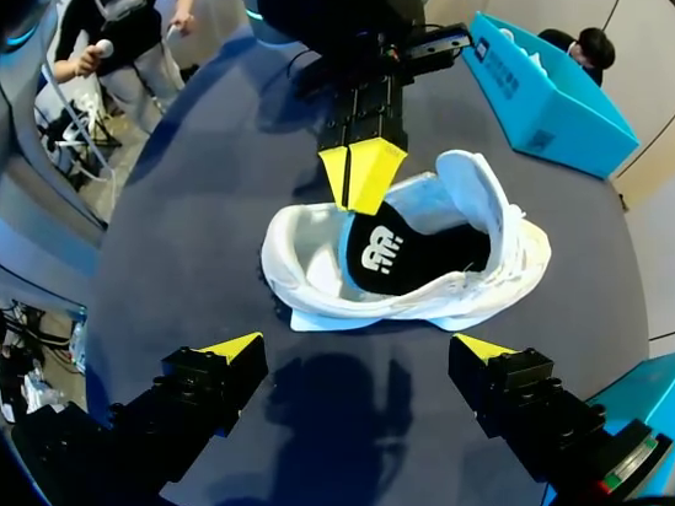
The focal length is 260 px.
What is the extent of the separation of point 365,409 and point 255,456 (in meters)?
0.13

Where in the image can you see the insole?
(410, 248)

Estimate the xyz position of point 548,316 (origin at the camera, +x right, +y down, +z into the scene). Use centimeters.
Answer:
(25.8, 8.2, 23.4)

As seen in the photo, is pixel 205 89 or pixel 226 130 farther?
pixel 205 89

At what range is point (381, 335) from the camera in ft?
0.78

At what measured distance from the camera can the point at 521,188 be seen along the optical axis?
302 mm

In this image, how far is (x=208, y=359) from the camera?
71mm

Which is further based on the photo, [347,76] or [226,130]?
[226,130]

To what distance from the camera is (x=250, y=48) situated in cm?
46.0

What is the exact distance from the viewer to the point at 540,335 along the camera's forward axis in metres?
0.23

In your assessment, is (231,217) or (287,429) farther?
(231,217)

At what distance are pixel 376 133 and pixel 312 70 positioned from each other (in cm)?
8.9

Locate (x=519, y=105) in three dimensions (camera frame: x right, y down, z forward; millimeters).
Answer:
(289, -239, 289)

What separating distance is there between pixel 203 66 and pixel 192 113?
0.21m

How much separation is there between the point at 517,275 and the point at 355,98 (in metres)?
0.20

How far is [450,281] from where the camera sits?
142 millimetres

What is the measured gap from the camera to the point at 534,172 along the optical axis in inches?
12.39

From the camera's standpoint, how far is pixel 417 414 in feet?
0.68
